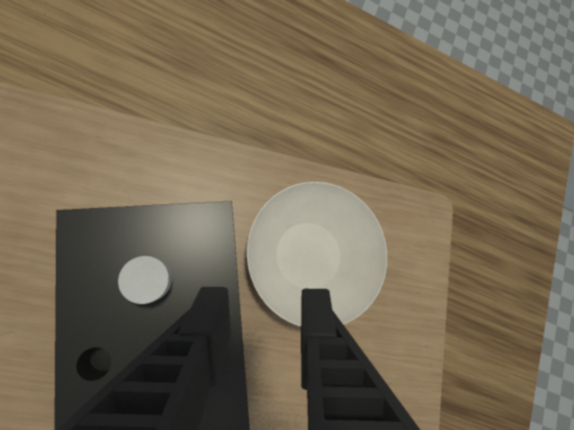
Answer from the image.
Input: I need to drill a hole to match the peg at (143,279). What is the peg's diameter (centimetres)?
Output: 3.2
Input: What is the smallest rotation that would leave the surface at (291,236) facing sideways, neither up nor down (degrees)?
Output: 90
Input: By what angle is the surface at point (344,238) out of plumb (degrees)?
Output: 49
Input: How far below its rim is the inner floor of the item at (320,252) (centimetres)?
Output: 3.6
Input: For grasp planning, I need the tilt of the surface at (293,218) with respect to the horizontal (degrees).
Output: 41
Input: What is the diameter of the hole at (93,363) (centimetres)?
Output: 2.2
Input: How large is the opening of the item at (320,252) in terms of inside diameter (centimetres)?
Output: 12.8
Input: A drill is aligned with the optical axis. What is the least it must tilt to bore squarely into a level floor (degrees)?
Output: 17
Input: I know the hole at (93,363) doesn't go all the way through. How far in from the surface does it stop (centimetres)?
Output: 2.9
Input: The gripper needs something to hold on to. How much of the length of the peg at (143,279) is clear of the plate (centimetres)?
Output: 2.5
